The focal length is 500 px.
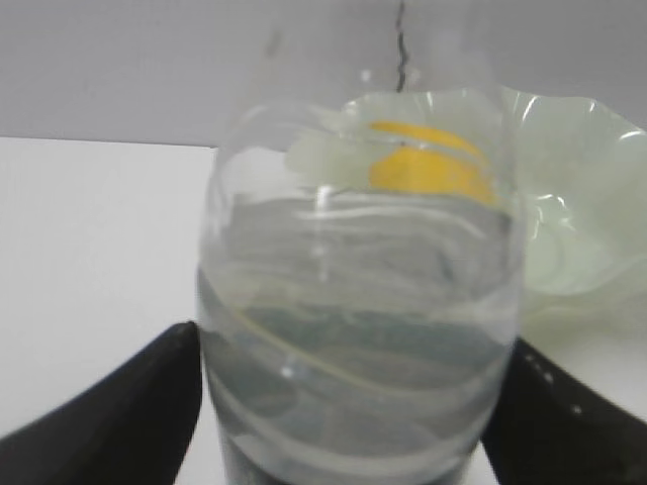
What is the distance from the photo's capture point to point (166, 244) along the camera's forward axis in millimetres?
263

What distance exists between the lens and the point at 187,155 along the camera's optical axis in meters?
0.348

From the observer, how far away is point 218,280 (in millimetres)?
234

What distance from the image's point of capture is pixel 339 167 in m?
0.318

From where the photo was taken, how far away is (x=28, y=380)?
190 mm

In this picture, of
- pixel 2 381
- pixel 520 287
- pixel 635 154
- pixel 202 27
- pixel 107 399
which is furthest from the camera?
pixel 202 27

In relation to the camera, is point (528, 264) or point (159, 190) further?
point (159, 190)

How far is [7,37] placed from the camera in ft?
1.067

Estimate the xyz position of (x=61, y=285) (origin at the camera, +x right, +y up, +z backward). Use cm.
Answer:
(-12.2, -2.9, -23.4)

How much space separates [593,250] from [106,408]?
0.254 meters

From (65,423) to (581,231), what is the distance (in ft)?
0.889

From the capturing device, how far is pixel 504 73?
33.2cm

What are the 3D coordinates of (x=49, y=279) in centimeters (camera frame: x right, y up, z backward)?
(-13.0, -2.6, -23.7)

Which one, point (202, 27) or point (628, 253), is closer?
point (628, 253)

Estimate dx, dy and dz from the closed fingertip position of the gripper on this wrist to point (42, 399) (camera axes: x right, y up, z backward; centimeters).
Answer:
(-10.4, -3.2, -6.2)

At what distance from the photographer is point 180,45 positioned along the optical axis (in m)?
0.316

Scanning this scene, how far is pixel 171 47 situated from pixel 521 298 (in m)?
0.253

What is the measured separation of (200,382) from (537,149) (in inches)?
10.39

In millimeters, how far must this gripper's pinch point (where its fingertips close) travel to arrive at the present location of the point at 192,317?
116

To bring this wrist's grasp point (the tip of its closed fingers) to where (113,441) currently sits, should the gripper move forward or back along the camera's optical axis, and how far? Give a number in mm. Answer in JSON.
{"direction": "back", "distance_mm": 45}

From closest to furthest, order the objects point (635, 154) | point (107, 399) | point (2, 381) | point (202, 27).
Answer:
point (107, 399)
point (2, 381)
point (635, 154)
point (202, 27)

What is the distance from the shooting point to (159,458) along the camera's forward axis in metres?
0.096

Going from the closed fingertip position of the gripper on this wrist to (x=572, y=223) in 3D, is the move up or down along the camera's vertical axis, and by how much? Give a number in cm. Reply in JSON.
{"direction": "up", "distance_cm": 3.2}

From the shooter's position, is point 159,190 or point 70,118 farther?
point 70,118

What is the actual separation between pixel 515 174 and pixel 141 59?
0.825ft

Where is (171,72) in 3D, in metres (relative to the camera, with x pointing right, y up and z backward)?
(-0.100, 0.100, -0.329)

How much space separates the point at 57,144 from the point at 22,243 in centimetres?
12.0
